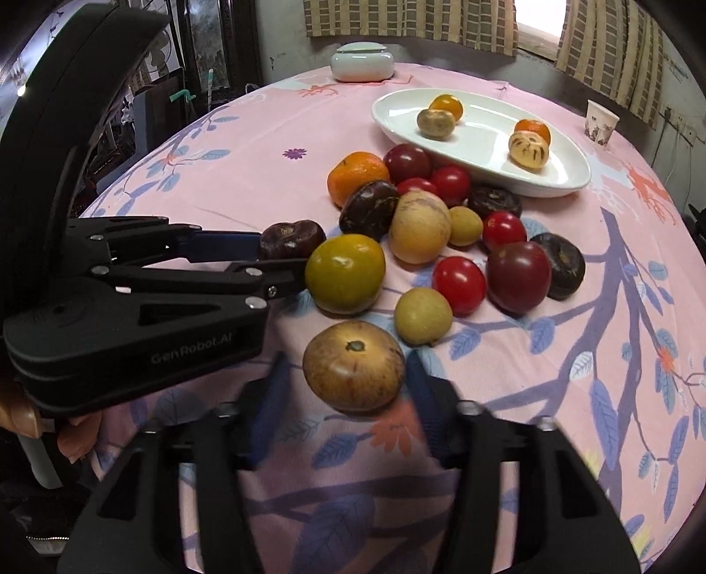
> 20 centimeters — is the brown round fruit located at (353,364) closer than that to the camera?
Yes
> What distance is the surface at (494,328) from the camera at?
~13 centimeters
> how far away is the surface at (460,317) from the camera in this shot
~14 centimeters
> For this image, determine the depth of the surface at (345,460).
~10 centimeters
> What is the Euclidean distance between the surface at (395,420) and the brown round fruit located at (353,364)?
~4 centimeters
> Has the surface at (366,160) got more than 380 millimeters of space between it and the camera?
No
